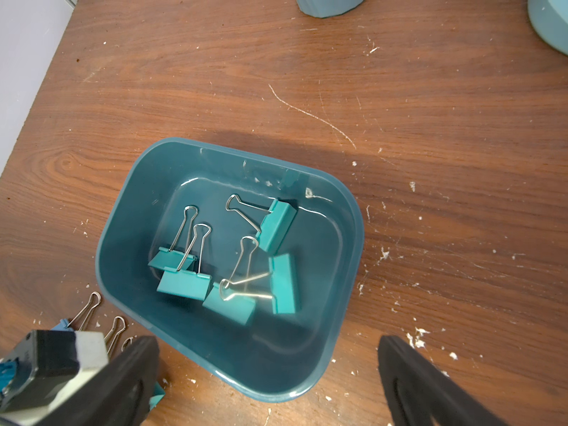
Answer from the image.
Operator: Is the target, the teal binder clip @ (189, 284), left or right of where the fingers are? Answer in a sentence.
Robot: Compared with the jaws, the teal binder clip @ (189, 284) is off to the left.
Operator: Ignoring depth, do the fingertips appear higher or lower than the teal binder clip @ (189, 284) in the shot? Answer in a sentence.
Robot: In the shot, the fingertips appear lower than the teal binder clip @ (189, 284).
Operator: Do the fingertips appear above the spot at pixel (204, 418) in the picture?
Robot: Yes.
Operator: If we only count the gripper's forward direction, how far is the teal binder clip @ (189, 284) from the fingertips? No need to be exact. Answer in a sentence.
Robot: Measured along the approach axis, the fingertips are short of the teal binder clip @ (189, 284) by 14 centimetres.
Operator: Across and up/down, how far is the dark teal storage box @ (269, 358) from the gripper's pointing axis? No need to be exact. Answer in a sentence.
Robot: To center the dark teal storage box @ (269, 358) on the tool axis, the gripper moves 1 centimetre right and 12 centimetres down.
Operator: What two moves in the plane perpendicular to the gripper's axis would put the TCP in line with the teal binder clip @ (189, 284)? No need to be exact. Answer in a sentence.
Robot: To line the gripper up with the teal binder clip @ (189, 284) in its own frame, it should move 7 centimetres left and 9 centimetres down.
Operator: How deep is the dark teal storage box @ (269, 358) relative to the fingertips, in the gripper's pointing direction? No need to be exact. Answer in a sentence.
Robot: Measured along the approach axis, the fingertips are short of the dark teal storage box @ (269, 358) by 8 centimetres.
